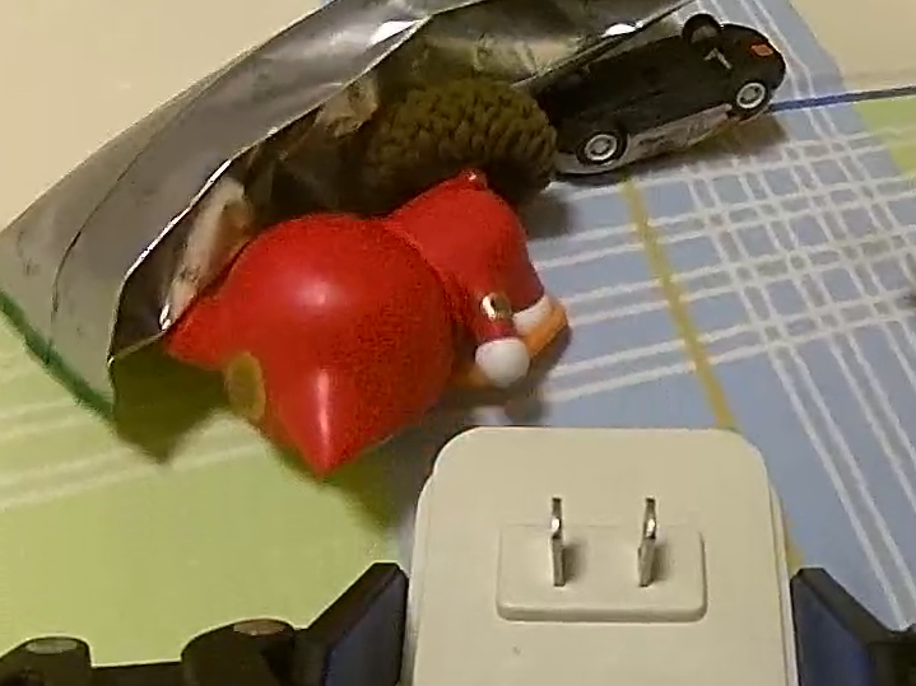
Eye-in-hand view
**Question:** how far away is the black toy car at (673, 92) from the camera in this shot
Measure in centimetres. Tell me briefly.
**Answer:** Close to 23.0cm.

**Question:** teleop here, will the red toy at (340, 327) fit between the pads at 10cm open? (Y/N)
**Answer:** Y

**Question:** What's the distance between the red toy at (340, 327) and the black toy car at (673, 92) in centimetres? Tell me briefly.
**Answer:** Approximately 11.2cm.

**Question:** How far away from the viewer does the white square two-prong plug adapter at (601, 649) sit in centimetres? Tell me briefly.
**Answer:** I'd estimate 12.7cm.

